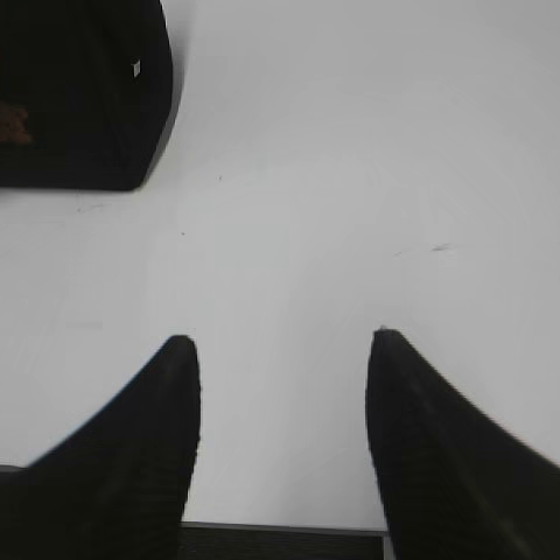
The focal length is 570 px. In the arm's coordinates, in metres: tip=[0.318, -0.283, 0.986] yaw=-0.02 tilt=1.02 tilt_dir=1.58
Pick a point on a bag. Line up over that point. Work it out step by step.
Bag: at (67, 95)
Spot straight below the gripper: (296, 540)
Gap right in the picture: about -0.140 m
Gap up in the picture: about 0.245 m
Picture right, in the arm's axes = (cos(yaw), sin(yaw)) = (cos(-0.02), sin(-0.02)) = (1.000, -0.020)
Picture up, in the arm's axes = (-sin(yaw), cos(yaw)) = (0.020, 1.000)
Move = gap right * picture right + gap up * picture up = -0.140 * (1.000, -0.020) + 0.245 * (0.020, 1.000) = (-0.135, 0.248) m
Target = tip + move = (0.318, -0.283) + (-0.135, 0.248) = (0.183, -0.035) m
Distance to move = sqrt((-0.135)^2 + 0.248^2) = 0.282 m
Lined up before the move (within 0.02 m)? 0.282 >= 0.02, so no
